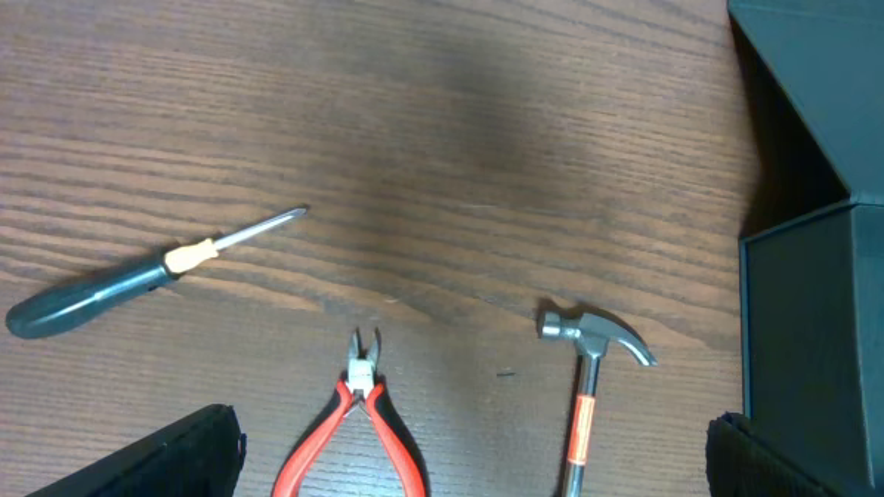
### Should a gripper that must stay clear of the hammer seen at (x=589, y=330) avoid moving left from the dark-handled screwdriver seen at (x=70, y=303), as seen by the camera?
1) yes 2) no
2) no

### With the photo rotated by two full turns, is the hammer seen at (x=589, y=330) to the right or left of the dark-handled screwdriver seen at (x=70, y=303)?
1) right 2) left
1) right

### Ranking the objects by how close they appear to the image's bottom edge, closest first, does the pliers seen at (x=359, y=386) rank above the dark-handled screwdriver seen at (x=70, y=303)?
1) yes 2) no
1) yes

### If the pliers seen at (x=359, y=386) slid a bit leftward in the camera's view, would the room between it and the gripper become smaller or larger?
1) larger 2) smaller
1) larger

### If this photo were flipped upside down, would the pliers seen at (x=359, y=386) appear below the dark-handled screwdriver seen at (x=70, y=303)?
1) yes 2) no
2) no

